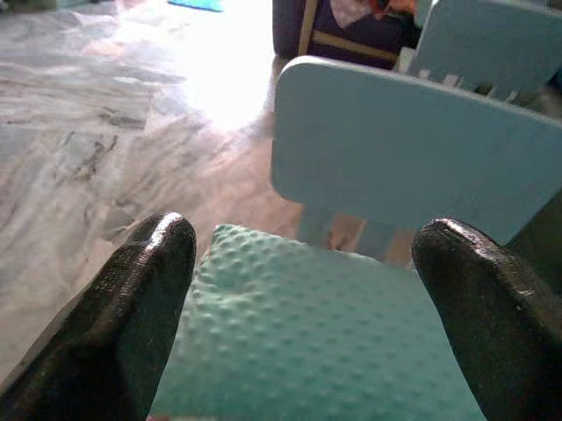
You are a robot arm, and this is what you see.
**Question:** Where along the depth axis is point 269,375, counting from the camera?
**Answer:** 0.350 m, roughly.

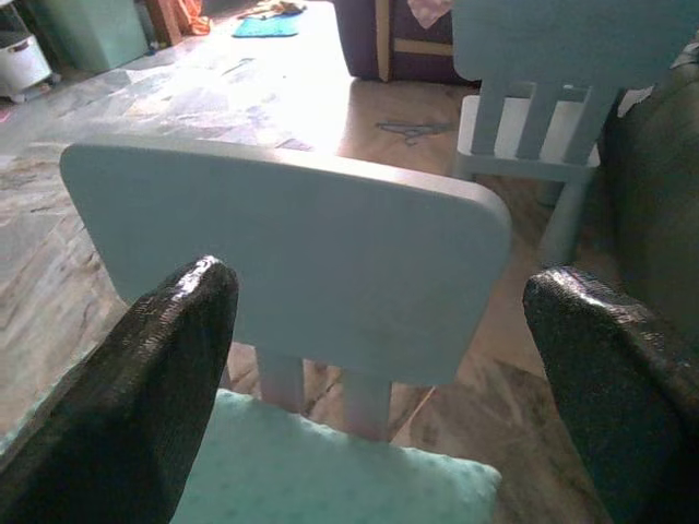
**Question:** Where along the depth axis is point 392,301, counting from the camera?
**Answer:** 0.353 m, roughly.

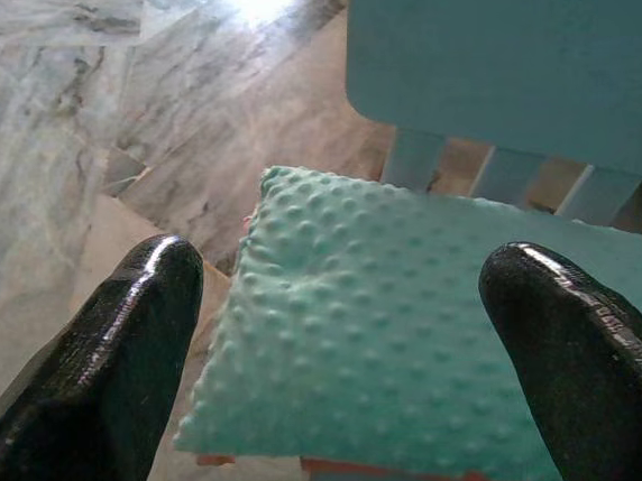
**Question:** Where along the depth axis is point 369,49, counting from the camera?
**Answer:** 0.365 m, roughly.

